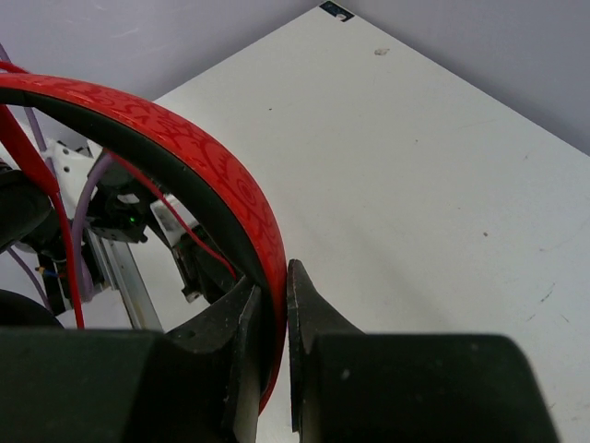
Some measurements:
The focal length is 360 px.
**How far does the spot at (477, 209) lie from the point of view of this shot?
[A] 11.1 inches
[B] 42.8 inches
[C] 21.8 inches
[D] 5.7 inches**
C

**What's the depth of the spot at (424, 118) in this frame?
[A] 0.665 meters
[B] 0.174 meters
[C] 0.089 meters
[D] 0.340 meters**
A

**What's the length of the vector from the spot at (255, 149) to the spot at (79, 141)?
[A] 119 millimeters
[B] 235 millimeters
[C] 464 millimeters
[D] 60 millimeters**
C

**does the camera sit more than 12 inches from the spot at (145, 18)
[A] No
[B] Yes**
B

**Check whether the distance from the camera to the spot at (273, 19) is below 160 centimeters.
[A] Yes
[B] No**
A

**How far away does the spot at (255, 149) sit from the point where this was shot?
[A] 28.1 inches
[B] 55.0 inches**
A

